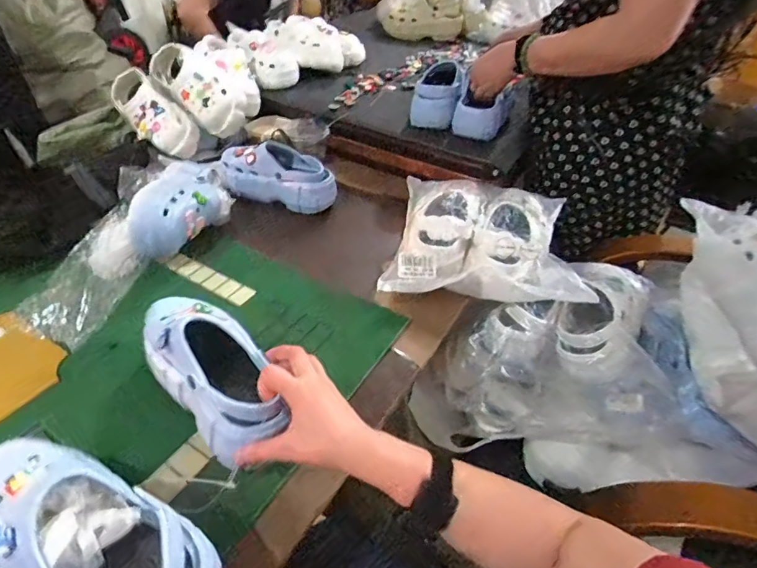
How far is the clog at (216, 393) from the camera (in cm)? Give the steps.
Edge pixels: (160, 300), (265, 439)
True span ≈ 20.2 cm
Apparent span = √((265 − 160)² + (439 − 300)²) = 174 px
Focal length ≈ 450 px
Depth = focal length × true span ÷ apparent span = 450 × 20.2 ÷ 174 = 52.2 cm
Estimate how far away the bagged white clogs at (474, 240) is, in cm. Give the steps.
Edge pixels: (377, 280), (598, 299)
True span ≈ 39.1 cm
Apparent span = √((598 − 377)² + (299 − 280)²) = 222 px
Depth = focal length × true span ÷ apparent span = 450 × 39.1 ÷ 222 = 79.3 cm
